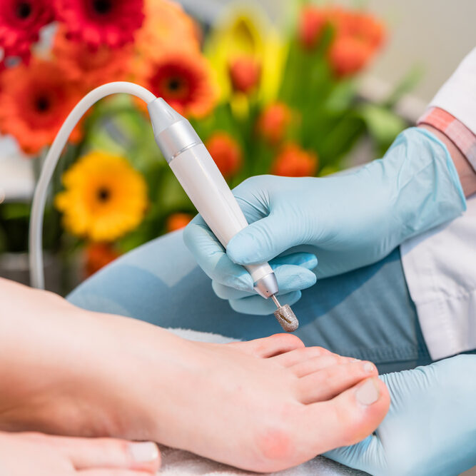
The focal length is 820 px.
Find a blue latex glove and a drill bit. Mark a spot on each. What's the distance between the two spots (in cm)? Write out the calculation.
Blue latex glove: at (329, 220), depth ≈ 47.5 cm
Drill bit: at (285, 316), depth ≈ 43.6 cm
Offset in the image plane ≈ 5.9 cm
Depth offset = 47.5 − 43.6 = 3.9 cm
Straight-line distance = √(offset in the image plane² + depth offset²) = √(5.9² + 3.9²) = 7.1 cm
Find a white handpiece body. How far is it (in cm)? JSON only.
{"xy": [213, 198], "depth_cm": 44.3}
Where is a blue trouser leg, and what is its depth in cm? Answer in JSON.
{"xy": [319, 312], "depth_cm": 49.6}
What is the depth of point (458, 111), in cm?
51.2
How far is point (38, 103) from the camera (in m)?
0.604
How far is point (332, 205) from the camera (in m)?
0.481
